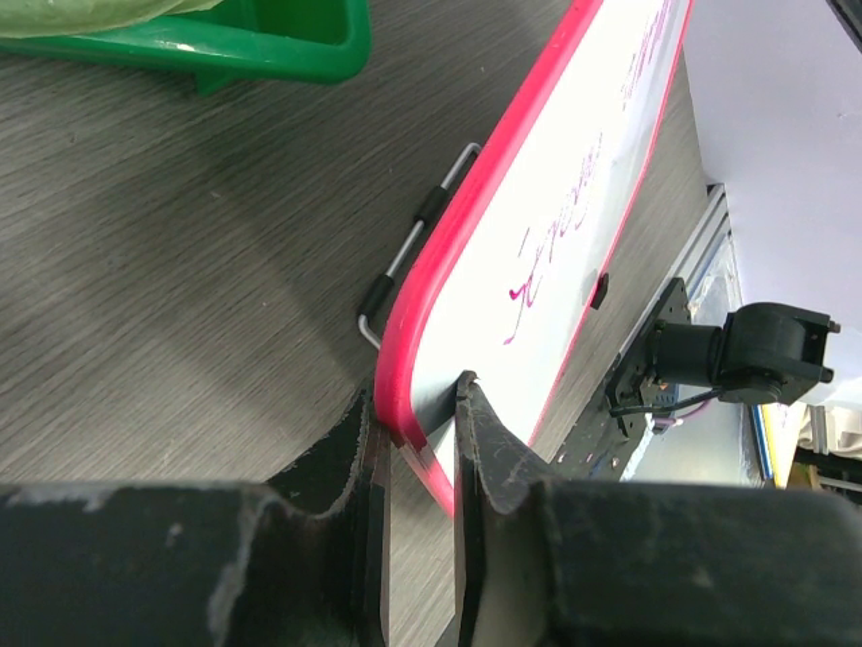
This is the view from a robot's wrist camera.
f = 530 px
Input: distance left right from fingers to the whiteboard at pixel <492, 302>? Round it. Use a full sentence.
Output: The lateral move that lines the hand up with the whiteboard at pixel <492, 302> is 2 centimetres to the right.
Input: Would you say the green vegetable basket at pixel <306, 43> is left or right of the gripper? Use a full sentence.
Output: In the photo, the green vegetable basket at pixel <306, 43> is found to the left of the gripper.
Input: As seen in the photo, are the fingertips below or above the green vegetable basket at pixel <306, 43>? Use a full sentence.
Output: In the photo, the fingertips are below the green vegetable basket at pixel <306, 43>.
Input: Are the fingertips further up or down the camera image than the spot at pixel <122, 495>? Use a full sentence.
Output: In the camera image, the fingertips appear further up.
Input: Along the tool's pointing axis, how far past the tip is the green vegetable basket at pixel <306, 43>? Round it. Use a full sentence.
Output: Along where the gripper points, the separation between its tips and the green vegetable basket at pixel <306, 43> is 11 centimetres.
